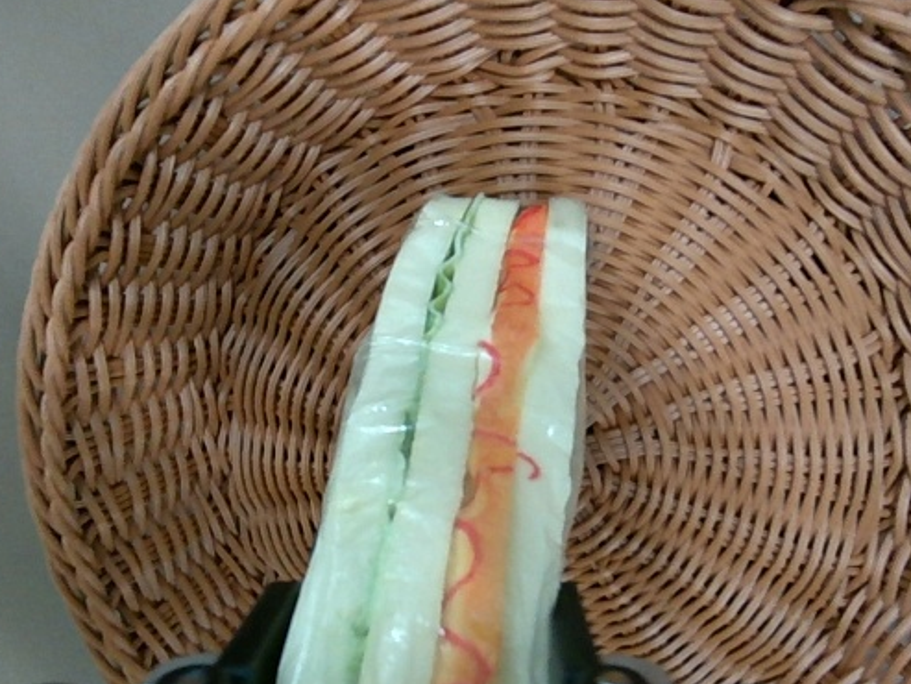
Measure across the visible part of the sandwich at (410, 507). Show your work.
Physical span ≈ 5.0 cm
Edges: (325, 498), (569, 525)
Span in pixels = √((569 - 325)² + (525 - 498)²) = 245 px
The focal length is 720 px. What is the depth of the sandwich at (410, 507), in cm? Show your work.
Distance = focal length × physical span / span in pixels = 720 × 5.0 / 245 = 14.7 cm
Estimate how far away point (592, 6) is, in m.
0.18
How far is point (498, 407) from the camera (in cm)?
15.7
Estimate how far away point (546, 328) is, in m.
0.17
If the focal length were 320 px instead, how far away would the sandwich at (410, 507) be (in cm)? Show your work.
Distance = focal length × physical span / span in pixels = 320 × 5.0 / 245 = 6.5 cm
